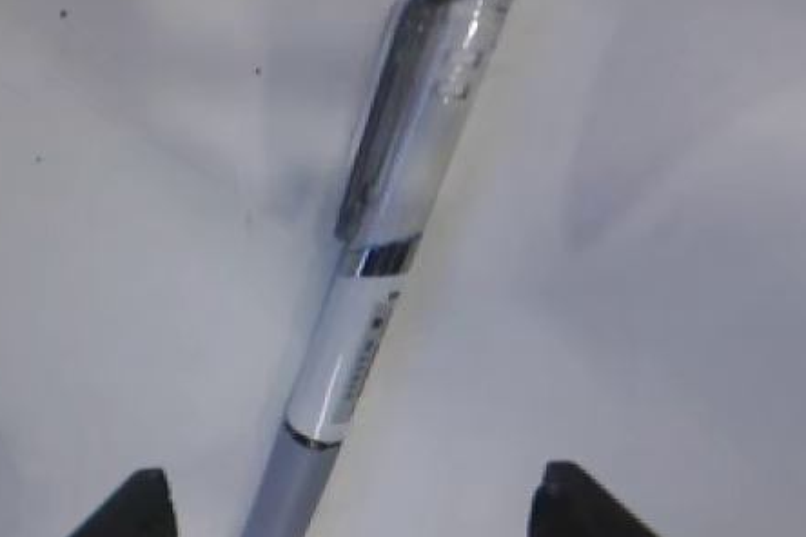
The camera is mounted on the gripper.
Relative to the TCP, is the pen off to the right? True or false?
true
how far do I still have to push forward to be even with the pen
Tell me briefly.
4.4 centimeters ahead.
